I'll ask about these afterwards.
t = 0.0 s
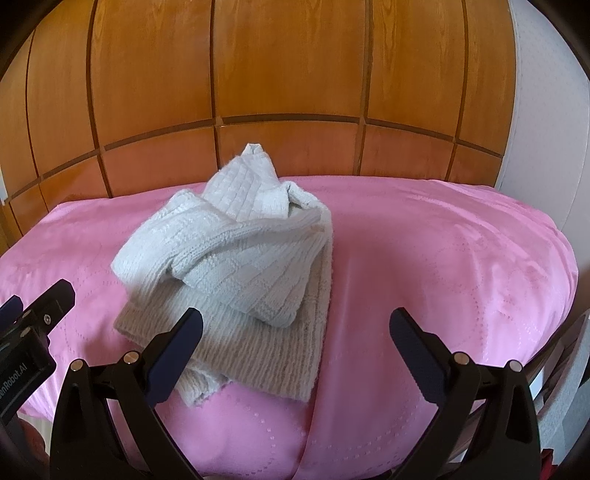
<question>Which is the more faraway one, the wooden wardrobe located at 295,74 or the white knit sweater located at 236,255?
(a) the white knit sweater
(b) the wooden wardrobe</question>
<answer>b</answer>
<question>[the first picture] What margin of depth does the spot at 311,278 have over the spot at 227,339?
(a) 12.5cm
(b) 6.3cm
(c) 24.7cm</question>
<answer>b</answer>
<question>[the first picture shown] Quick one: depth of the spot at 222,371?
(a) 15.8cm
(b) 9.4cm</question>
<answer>a</answer>
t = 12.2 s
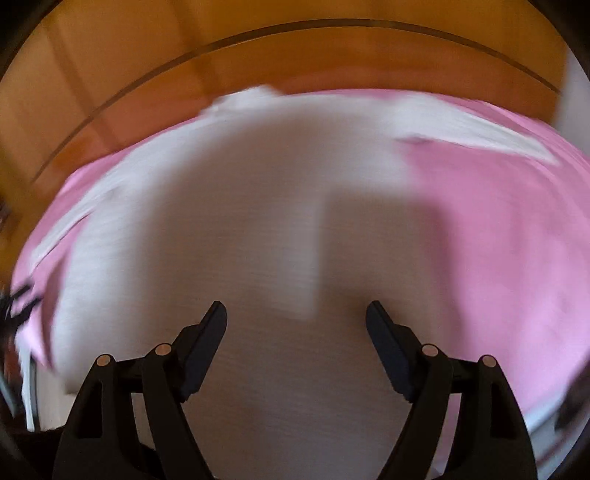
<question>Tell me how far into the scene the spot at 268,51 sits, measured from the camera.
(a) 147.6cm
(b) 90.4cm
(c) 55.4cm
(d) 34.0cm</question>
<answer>d</answer>
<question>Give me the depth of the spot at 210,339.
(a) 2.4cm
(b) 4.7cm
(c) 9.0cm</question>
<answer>c</answer>
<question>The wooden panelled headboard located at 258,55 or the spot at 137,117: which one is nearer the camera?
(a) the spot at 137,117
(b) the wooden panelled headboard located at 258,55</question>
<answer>b</answer>
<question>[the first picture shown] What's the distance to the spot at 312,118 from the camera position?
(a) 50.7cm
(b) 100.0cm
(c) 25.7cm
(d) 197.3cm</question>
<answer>a</answer>
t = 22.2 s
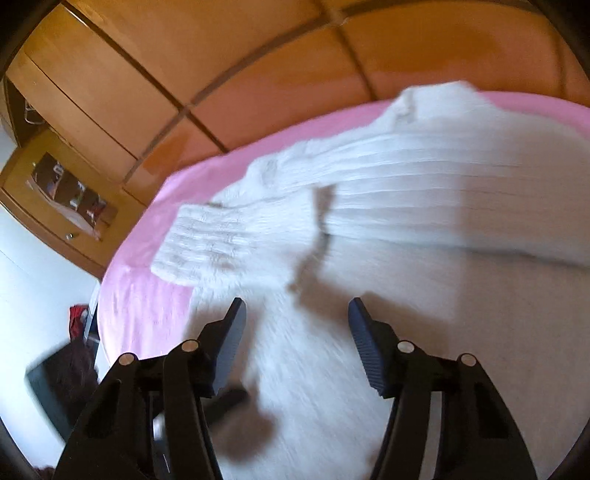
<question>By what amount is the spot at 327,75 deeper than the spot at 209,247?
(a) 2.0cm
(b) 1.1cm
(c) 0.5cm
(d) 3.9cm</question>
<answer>d</answer>
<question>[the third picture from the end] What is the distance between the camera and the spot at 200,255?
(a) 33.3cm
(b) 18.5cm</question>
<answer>b</answer>
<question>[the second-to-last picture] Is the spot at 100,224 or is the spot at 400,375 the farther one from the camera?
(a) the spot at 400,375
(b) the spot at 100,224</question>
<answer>b</answer>
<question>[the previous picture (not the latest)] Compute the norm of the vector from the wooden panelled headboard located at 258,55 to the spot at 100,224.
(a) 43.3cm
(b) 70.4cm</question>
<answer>a</answer>
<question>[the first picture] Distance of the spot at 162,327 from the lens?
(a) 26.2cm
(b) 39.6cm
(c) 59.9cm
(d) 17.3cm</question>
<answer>d</answer>
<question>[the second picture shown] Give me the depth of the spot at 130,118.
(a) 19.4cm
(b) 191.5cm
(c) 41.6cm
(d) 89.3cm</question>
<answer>c</answer>
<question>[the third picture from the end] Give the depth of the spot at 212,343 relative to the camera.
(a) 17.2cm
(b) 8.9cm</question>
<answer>a</answer>
